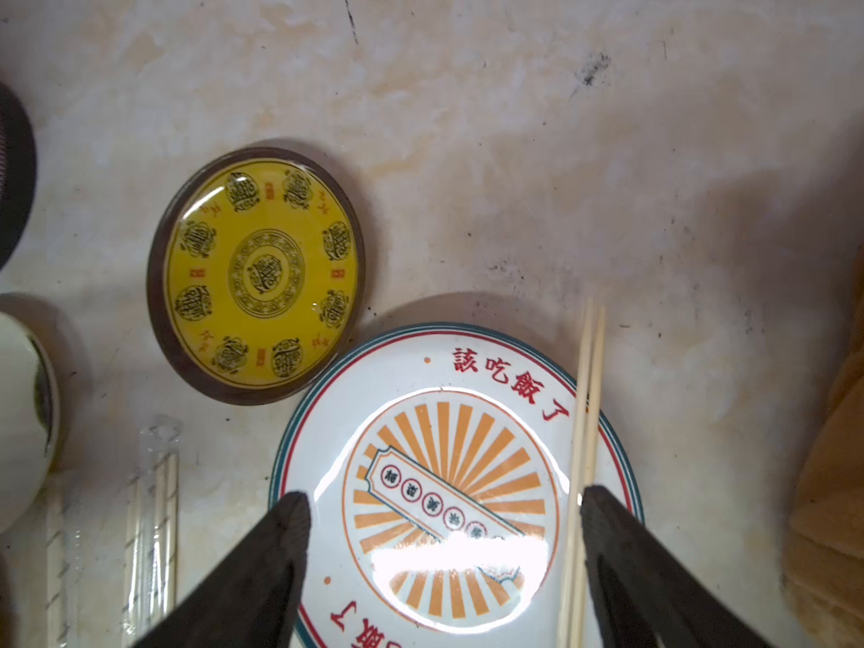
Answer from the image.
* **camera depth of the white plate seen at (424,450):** 226 millimetres
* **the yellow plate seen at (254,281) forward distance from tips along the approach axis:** 173 millimetres
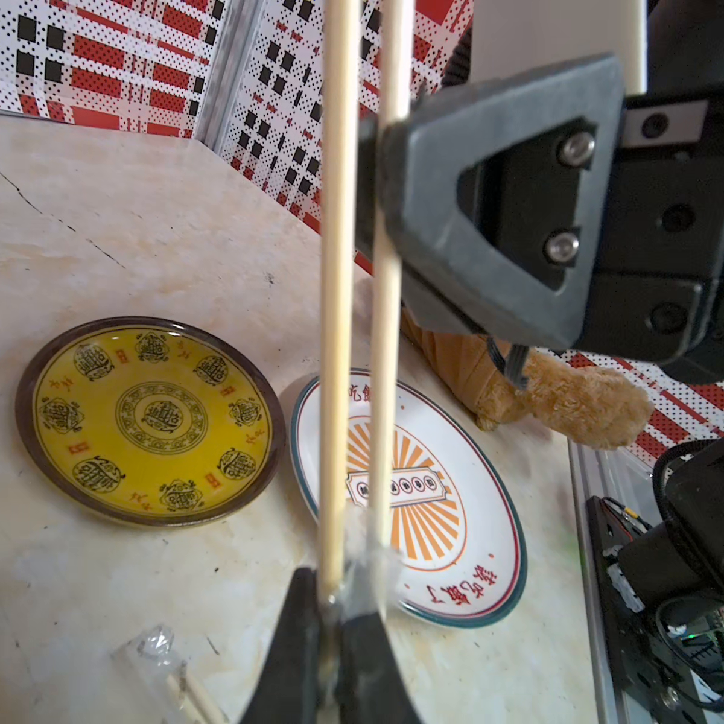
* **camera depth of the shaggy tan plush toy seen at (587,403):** 367 millimetres
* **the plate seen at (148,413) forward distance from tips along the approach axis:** 148 millimetres
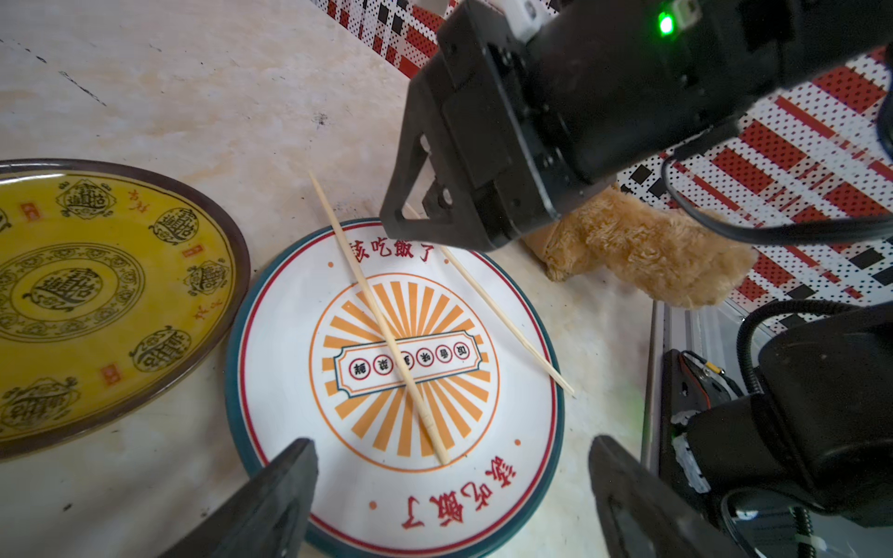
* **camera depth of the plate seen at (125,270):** 168 millimetres
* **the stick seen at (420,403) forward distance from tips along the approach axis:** 71 millimetres
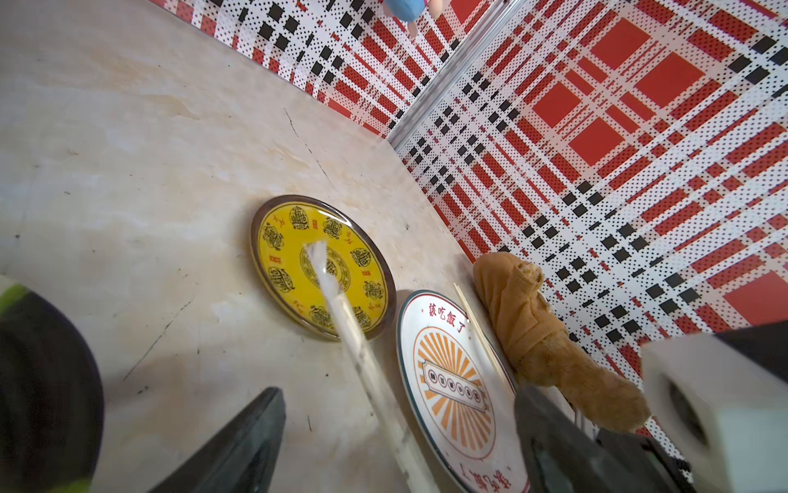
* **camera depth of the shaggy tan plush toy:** 386 millimetres
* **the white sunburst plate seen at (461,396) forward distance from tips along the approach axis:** 127 millimetres
